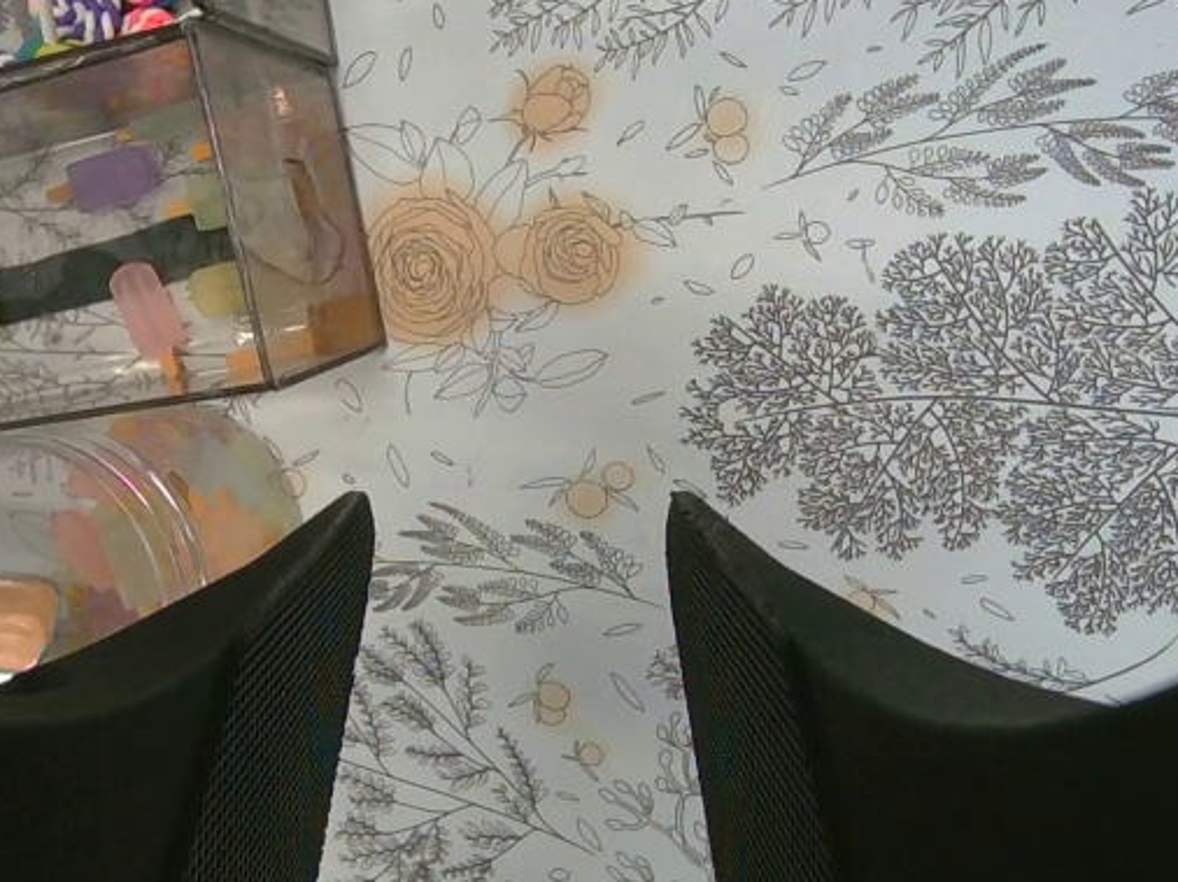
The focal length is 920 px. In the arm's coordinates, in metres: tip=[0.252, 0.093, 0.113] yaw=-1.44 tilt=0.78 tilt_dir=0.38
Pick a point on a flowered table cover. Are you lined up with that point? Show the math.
Flowered table cover: at (811, 164)
Where the gripper would land if it went straight down: (613, 418)
Gap right in the image ≈ 0.049 m
Gap up in the image ≈ 0.065 m
Image right, in the arm's axes = (cos(yaw), sin(yaw)) = (cos(-1.44), sin(-1.44)) = (0.130, -0.991)
Image up, in the arm's axes = (-sin(yaw), cos(yaw)) = (0.991, 0.130)
Move = gap right · image right + gap up · image up = 0.049 · (0.130, -0.991) + 0.065 · (0.991, 0.130) = (0.071, -0.040) m
Target = tip + move = (0.252, 0.093) + (0.071, -0.040) = (0.323, 0.053) m
Length of the move = √(0.071² + (-0.040)²) = 0.081 m
Lined up (within 0.02 m)? 0.081 ≥ 0.02, so no
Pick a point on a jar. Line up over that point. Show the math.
Jar: at (129, 510)
Where the gripper would land if it went straight down: (613, 418)
Gap right in the image ≈ -0.153 m
Gap up in the image ≈ -0.035 m
Image right, in the arm's axes = (cos(yaw), sin(yaw)) = (cos(-1.44), sin(-1.44)) = (0.130, -0.991)
Image up, in the arm's axes = (-sin(yaw), cos(yaw)) = (0.991, 0.130)
Move = gap right · image right + gap up · image up = -0.153 · (0.130, -0.991) + (-0.035) · (0.991, 0.130) = (-0.055, 0.147) m
Target = tip + move = (0.252, 0.093) + (-0.055, 0.147) = (0.197, 0.240) m
Length of the move = √((-0.055)² + 0.147²) = 0.157 m
Lined up before moving (within 0.02 m)? 0.157 ≥ 0.02, so no
